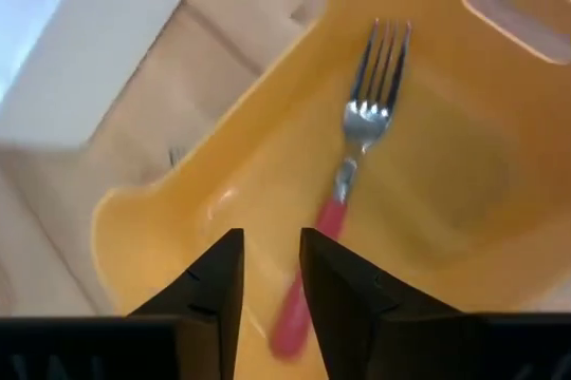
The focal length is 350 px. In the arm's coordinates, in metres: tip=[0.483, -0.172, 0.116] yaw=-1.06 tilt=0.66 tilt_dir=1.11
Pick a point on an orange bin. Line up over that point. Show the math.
Orange bin: at (465, 221)
Spot straight below the gripper: (333, 247)
Gap right in the picture: about 0.066 m
Gap up in the picture: about 0.013 m
Picture right, in the arm's axes = (cos(yaw), sin(yaw)) = (cos(-1.06), sin(-1.06)) = (0.489, -0.872)
Picture up, in the arm's axes = (-sin(yaw), cos(yaw)) = (0.872, 0.489)
Move = gap right * picture right + gap up * picture up = 0.066 * (0.489, -0.872) + 0.013 * (0.872, 0.489) = (0.044, -0.051) m
Goal = tip + move = (0.483, -0.172) + (0.044, -0.051) = (0.527, -0.223) m
Distance to move = sqrt(0.044^2 + (-0.051)^2) = 0.067 m
Lined up before the move (within 0.02 m)? 0.067 >= 0.02, so no
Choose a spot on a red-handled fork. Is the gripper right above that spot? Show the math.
Red-handled fork: at (369, 109)
Spot straight below the gripper: (333, 247)
Gap right in the picture: about 0.025 m
Gap up in the picture: about 0.073 m
Picture right, in the arm's axes = (cos(yaw), sin(yaw)) = (cos(-1.06), sin(-1.06)) = (0.489, -0.872)
Picture up, in the arm's axes = (-sin(yaw), cos(yaw)) = (0.872, 0.489)
Move = gap right * picture right + gap up * picture up = 0.025 * (0.489, -0.872) + 0.073 * (0.872, 0.489) = (0.076, 0.014) m
Goal = tip + move = (0.483, -0.172) + (0.076, 0.014) = (0.559, -0.158) m
Distance to move = sqrt(0.076^2 + 0.014^2) = 0.077 m
Lined up (within 0.02 m)? 0.077 >= 0.02, so no
